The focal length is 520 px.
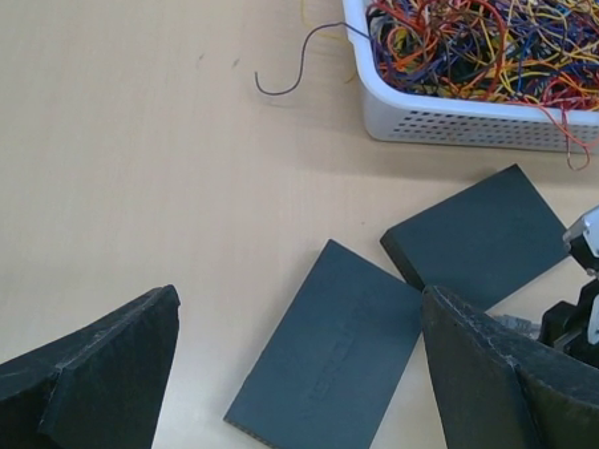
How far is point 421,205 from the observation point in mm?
477

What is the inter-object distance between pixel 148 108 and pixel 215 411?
267 mm

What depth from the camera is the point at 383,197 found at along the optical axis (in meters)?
0.473

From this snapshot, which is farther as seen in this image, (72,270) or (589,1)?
(589,1)

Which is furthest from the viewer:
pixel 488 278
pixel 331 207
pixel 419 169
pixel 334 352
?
pixel 419 169

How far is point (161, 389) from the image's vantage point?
0.444 ft

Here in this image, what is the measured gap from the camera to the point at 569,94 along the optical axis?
451 mm

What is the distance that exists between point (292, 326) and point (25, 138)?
0.270 m

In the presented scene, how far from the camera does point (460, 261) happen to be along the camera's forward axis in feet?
1.415

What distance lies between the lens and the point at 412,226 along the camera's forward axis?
0.438m

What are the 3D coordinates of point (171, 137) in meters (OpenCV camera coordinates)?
(-0.111, -0.076, 0.461)

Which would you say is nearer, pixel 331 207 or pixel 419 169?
pixel 331 207

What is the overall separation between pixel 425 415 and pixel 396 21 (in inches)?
12.70

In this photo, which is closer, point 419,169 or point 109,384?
point 109,384

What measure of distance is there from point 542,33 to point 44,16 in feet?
1.488

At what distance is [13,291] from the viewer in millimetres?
383

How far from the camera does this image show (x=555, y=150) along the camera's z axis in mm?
525

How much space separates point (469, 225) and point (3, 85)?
1.373 feet

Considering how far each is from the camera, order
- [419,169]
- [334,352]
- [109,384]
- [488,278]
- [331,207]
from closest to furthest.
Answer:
[109,384], [334,352], [488,278], [331,207], [419,169]

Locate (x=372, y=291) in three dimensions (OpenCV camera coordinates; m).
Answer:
(0.058, 0.053, 0.405)

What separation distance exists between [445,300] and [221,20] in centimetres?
47.3

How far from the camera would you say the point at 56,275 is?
393mm

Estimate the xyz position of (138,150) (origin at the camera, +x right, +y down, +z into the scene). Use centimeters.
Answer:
(-13.7, -6.3, 45.0)
